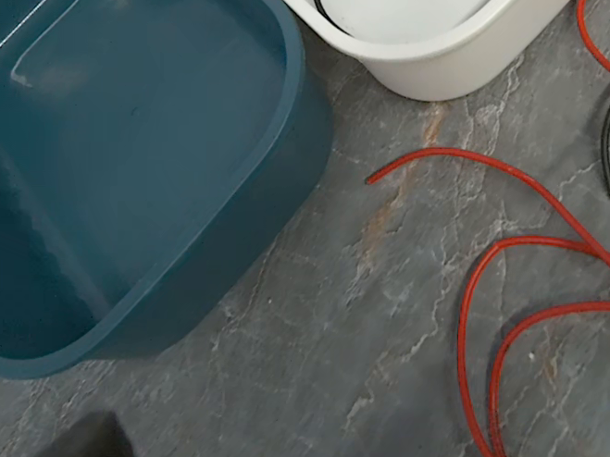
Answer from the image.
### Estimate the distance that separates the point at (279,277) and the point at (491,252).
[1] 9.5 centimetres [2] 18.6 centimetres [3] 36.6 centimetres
[1]

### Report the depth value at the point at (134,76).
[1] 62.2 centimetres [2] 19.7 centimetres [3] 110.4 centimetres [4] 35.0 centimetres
[4]

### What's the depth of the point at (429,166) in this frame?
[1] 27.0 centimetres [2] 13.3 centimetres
[1]

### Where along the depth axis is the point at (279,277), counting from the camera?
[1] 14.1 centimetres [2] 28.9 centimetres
[2]

